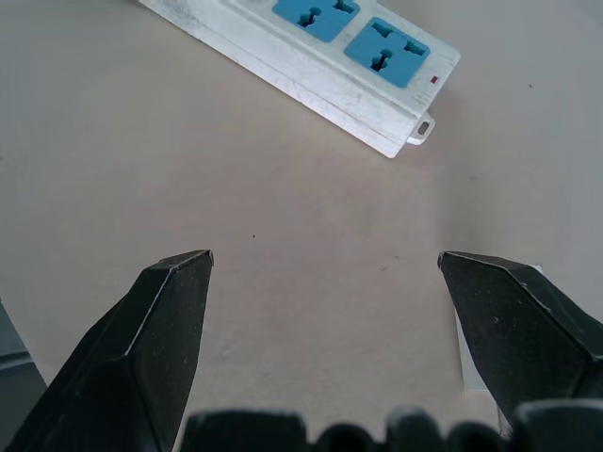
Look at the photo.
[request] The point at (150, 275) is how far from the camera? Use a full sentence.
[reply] Measured from the camera, the point at (150, 275) is 74 mm away.
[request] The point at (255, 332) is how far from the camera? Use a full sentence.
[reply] Measured from the camera, the point at (255, 332) is 164 mm away.
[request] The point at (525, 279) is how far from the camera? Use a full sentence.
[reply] Measured from the camera, the point at (525, 279) is 71 mm away.
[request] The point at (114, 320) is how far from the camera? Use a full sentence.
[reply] Measured from the camera, the point at (114, 320) is 64 mm away.
